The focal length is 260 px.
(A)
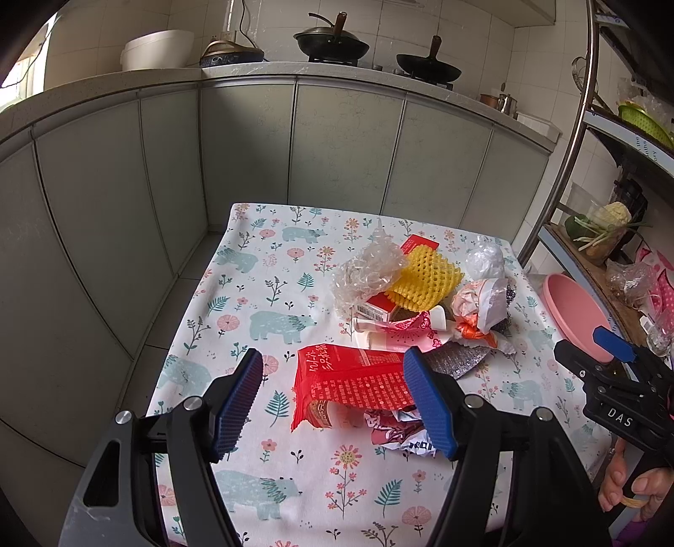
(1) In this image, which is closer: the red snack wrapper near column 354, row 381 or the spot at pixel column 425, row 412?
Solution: spot at pixel column 425, row 412
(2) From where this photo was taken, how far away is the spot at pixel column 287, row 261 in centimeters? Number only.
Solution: 32.4
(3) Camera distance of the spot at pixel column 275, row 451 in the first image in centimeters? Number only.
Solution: 16.1
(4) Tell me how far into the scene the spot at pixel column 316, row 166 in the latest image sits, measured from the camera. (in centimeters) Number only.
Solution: 92.3
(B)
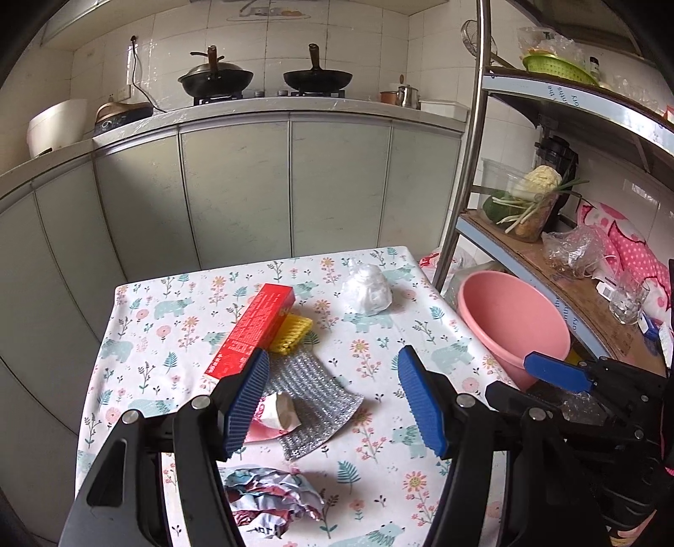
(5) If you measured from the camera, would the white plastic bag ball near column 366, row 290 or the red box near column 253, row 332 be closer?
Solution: red box
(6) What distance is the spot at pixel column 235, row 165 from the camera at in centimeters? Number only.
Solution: 78.9
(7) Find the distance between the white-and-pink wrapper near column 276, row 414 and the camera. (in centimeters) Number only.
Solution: 17.4
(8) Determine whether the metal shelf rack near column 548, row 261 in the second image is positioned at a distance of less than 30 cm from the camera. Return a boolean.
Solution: false
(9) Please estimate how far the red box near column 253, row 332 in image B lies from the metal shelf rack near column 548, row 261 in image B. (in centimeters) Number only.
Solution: 55.4
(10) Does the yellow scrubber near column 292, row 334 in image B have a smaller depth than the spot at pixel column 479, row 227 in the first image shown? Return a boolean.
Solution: true
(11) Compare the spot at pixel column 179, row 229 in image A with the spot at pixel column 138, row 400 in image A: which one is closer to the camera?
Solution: spot at pixel column 138, row 400 in image A
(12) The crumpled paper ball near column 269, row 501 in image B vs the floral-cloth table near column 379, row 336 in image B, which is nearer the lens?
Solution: crumpled paper ball
